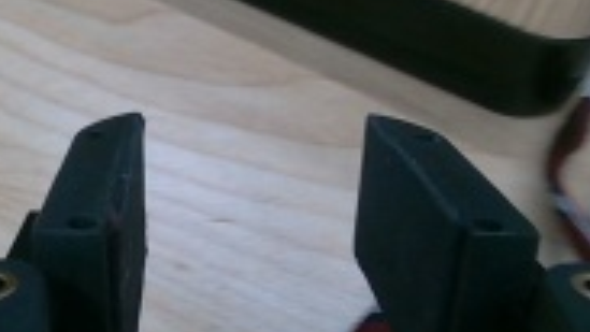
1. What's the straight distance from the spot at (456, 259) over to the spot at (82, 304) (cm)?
About 4.0 cm
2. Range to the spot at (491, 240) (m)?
About 0.076 m
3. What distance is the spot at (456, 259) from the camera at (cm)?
About 7.7 cm
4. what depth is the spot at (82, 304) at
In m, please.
About 0.073 m
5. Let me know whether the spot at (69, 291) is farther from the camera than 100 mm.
No
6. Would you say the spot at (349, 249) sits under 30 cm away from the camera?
Yes
